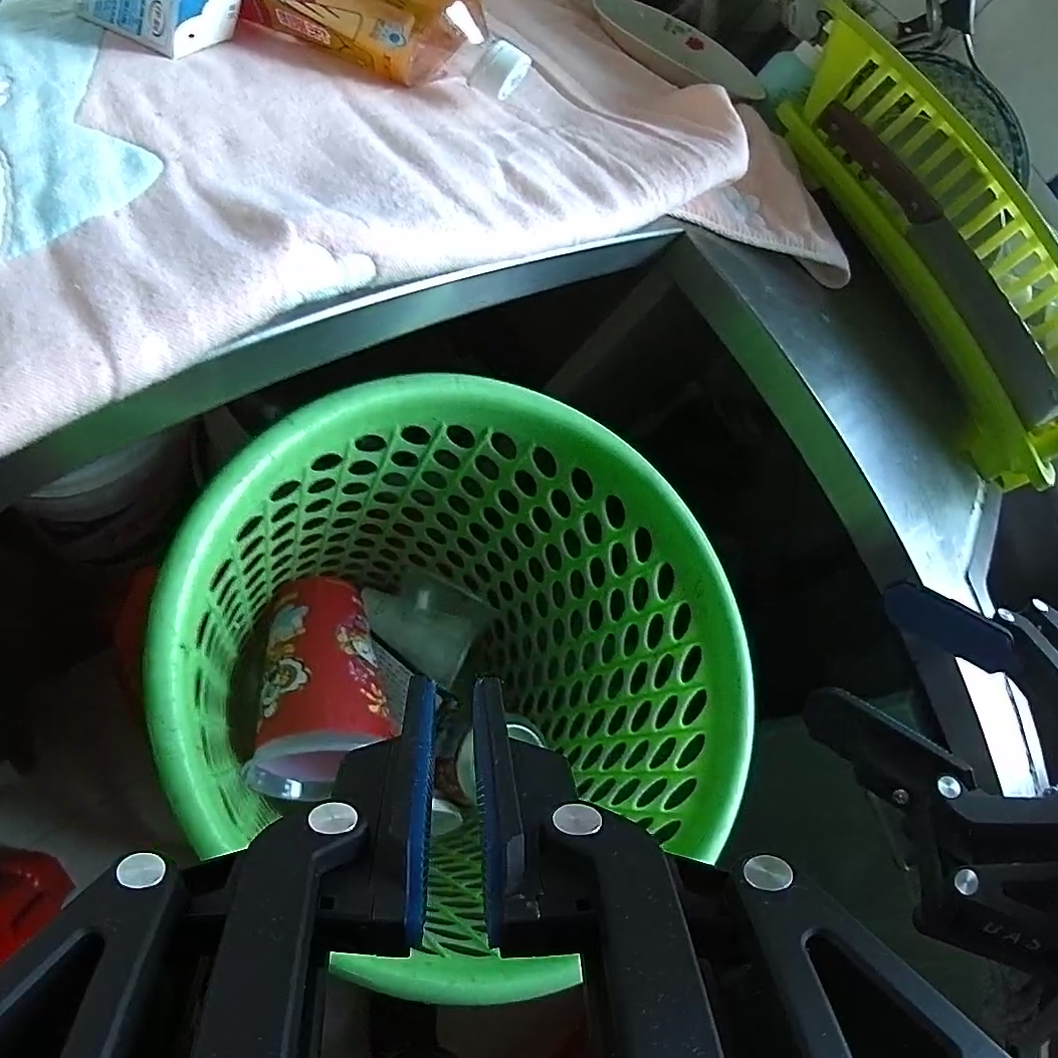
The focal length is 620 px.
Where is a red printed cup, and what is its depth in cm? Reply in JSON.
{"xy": [324, 705], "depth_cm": 29.4}
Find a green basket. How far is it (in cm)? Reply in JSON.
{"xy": [613, 642], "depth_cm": 36.0}
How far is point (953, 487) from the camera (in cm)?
34.5
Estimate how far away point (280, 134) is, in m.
0.210
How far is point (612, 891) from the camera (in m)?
0.064
